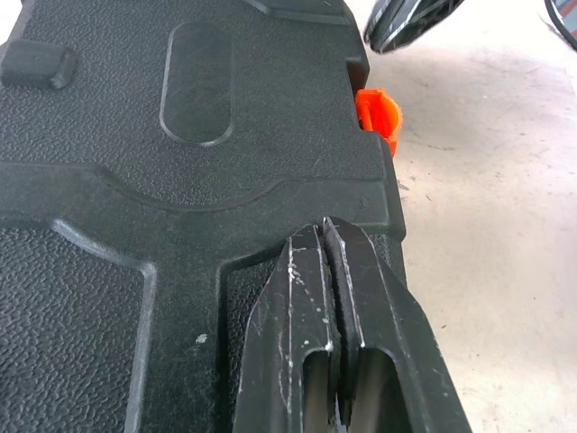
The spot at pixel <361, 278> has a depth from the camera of 3 inches.
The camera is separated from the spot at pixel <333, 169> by 5 inches.
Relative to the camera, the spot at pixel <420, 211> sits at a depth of 7 inches.
